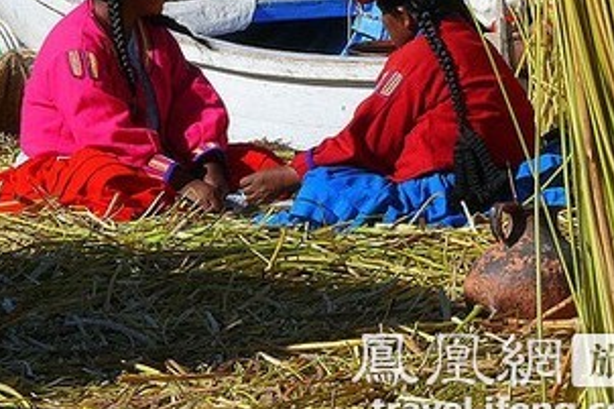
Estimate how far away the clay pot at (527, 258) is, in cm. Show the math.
Opposite edges: (514, 204), (514, 320)
Actual span ≈ 28.3 cm
Span in pixels = 320 − 204 = 116 px
Focal length ≈ 3550 px
Depth = focal length × actual span / span in pixels = 3550 × 28.3 / 116 = 866.1 cm
